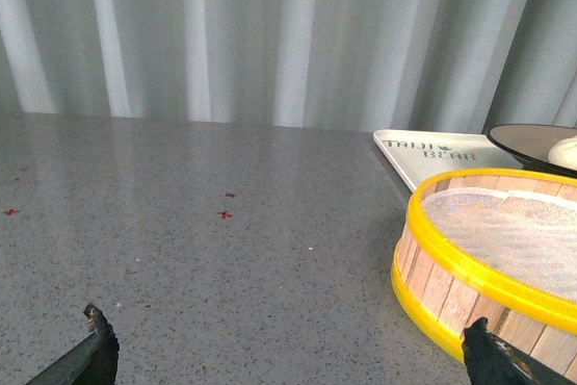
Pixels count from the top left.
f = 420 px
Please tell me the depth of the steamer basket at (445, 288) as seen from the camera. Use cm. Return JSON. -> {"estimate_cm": 26.0}
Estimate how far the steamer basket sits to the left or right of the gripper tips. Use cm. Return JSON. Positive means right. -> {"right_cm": 11.4}
